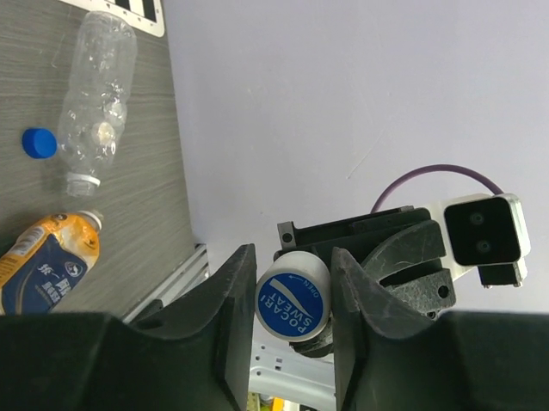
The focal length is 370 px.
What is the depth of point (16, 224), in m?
0.347
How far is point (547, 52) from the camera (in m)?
0.597
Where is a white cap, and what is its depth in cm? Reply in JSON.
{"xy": [293, 296], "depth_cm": 13.2}
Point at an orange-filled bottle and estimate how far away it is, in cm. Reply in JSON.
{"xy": [27, 266], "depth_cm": 30.7}
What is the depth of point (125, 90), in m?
0.430
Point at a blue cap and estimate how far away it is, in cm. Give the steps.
Pixel: (39, 143)
Opposite edges: (39, 127), (39, 158)
Size in pixels = 158 − 127 = 31 px
Real size ≈ 3.0 cm
Distance = focal length × real size / size in pixels = 370 × 3.0 / 31 = 35.8 cm
